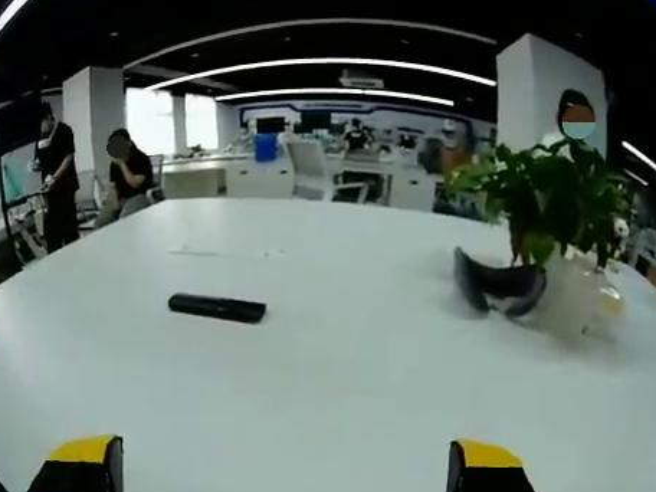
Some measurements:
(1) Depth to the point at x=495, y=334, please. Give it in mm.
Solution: 393 mm
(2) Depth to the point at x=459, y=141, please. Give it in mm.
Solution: 4943 mm
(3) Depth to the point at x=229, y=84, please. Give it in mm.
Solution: 5086 mm
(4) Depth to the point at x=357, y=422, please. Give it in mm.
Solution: 247 mm
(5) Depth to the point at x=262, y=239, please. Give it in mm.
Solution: 711 mm
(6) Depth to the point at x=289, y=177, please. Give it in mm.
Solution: 2528 mm
